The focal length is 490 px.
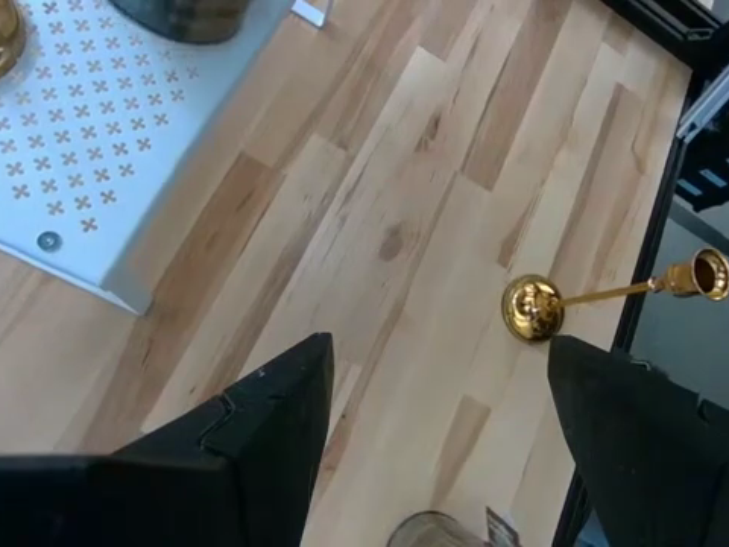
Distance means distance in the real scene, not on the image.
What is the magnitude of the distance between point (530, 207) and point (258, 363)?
0.31 m

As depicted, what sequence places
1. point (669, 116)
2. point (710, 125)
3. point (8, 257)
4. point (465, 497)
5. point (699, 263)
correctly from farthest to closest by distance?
point (710, 125), point (669, 116), point (465, 497), point (8, 257), point (699, 263)

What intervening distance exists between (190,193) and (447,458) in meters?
0.31

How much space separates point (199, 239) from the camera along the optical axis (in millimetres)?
408

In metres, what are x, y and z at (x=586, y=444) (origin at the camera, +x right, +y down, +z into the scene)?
(0.040, 0.031, 0.085)

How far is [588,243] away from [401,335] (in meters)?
0.23

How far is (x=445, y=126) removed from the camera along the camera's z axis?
488 millimetres

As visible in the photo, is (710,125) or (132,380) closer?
(132,380)

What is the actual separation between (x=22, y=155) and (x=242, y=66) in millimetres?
117

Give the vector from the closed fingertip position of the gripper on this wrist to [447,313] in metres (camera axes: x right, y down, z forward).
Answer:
(0.059, 0.017, 0.343)

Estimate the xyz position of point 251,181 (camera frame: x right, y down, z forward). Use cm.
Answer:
(-9.6, -7.8, 42.8)

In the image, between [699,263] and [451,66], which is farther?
[451,66]

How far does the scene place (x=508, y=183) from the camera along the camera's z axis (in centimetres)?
49.5

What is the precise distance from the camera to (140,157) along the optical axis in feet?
0.84

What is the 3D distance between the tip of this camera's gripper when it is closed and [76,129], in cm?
23.1

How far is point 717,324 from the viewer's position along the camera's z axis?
1641mm

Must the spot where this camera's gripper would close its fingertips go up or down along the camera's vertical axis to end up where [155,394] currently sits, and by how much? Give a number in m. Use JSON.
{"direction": "down", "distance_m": 0.071}

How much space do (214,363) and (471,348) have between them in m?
0.22

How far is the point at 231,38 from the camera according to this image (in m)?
0.28

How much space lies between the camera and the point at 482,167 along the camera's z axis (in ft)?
1.61

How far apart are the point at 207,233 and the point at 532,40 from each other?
16.11 inches

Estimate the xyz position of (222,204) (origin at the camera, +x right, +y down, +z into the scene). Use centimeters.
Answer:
(-11.7, -5.7, 41.8)

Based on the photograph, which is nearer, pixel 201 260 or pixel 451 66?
pixel 201 260

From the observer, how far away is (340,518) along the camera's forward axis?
1.298 ft

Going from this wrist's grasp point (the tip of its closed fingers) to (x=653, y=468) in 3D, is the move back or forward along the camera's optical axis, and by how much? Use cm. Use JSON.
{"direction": "back", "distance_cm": 4.2}

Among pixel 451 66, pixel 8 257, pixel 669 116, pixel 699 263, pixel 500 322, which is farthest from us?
pixel 669 116

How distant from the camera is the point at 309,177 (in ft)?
1.45
